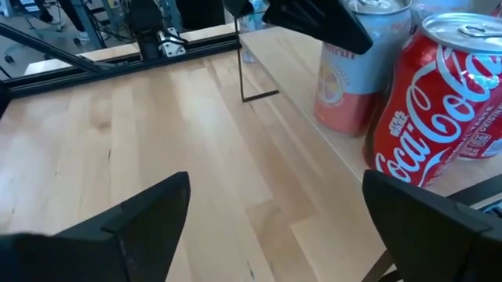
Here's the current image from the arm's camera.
For the jaws to reach the canned beverage at pixel (447, 87), they need to travel 4 in right, 1 in up and 2 in forward.
The can at pixel (483, 148) lies to the gripper's right.
The can at pixel (483, 148) is at a depth of 8 in.
